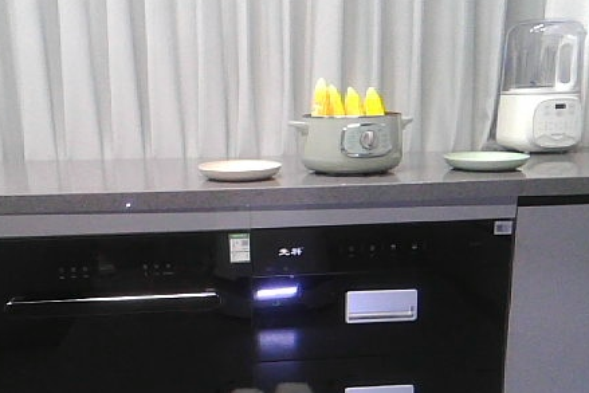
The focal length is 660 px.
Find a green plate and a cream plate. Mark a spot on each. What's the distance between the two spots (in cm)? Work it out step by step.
Green plate: pixel (485, 162), depth ≈ 154.3 cm
Cream plate: pixel (239, 171), depth ≈ 146.3 cm
Offset in the image plane ≈ 56.3 cm
Depth offset = 154.3 − 146.3 = 8.0 cm
Distance = √(offset in the image plane² + depth offset²) = √(56.3² + 8.0²) = 56.9 cm
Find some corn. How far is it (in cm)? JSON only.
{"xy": [346, 101], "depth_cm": 167.0}
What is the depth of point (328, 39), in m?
1.93
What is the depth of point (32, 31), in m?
1.88
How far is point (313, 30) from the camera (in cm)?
193.6
